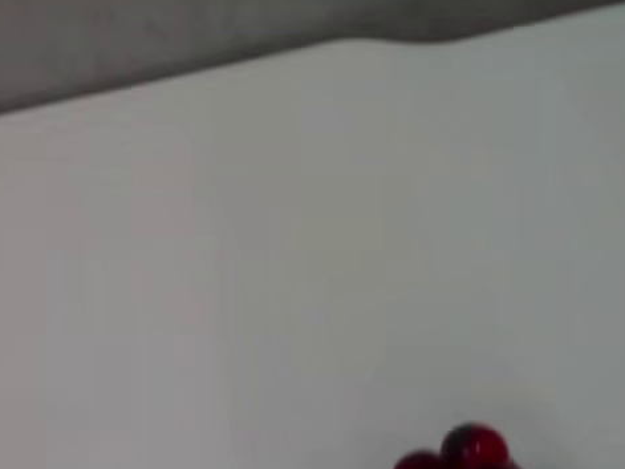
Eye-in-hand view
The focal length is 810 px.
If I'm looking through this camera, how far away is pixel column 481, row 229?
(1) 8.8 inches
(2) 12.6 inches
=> 2
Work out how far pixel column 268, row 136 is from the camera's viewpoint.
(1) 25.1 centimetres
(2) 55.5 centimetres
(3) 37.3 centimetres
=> 3
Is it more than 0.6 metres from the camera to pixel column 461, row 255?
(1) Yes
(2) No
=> 2
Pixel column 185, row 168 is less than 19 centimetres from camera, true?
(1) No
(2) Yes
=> 1
